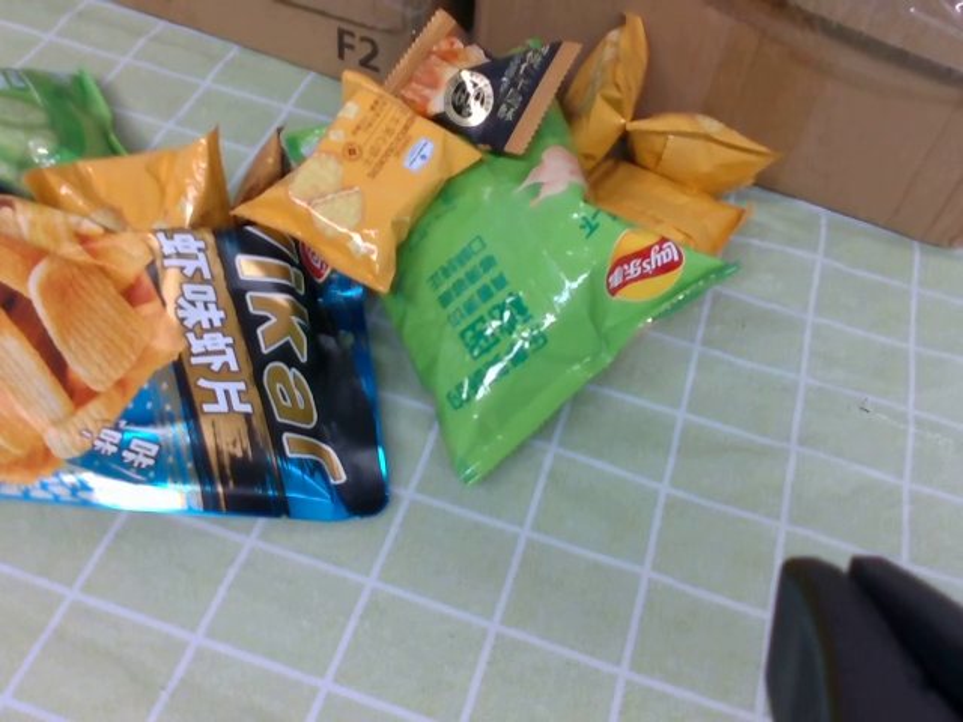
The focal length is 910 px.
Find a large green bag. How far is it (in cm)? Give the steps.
Pixel: (528, 286)
Opposite edges: (445, 187), (599, 372)
Apparent size = √((599 - 445)² + (372 - 187)²) = 241 px
Actual size ≈ 9.9 cm
Depth = focal length × actual size / apparent size = 910 × 9.9 / 241 = 37.4 cm
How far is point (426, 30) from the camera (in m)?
0.41
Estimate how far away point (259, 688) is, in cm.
31.3
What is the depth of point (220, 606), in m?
0.33
